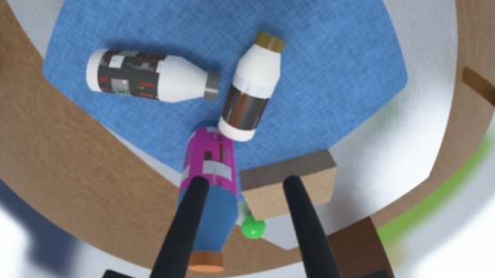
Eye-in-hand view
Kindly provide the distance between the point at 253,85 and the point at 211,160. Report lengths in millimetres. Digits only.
85

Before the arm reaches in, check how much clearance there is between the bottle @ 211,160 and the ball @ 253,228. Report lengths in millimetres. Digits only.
192

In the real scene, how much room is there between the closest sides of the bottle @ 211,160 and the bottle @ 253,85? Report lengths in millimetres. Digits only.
9

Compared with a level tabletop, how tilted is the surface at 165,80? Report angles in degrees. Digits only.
18

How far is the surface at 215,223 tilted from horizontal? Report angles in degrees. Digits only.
63

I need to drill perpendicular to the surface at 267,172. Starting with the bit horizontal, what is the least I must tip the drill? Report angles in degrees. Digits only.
0

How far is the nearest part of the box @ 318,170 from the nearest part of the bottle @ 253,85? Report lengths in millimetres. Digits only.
89

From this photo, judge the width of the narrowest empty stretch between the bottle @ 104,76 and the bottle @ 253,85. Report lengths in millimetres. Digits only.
12

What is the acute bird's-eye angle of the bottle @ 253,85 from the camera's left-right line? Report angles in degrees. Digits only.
70

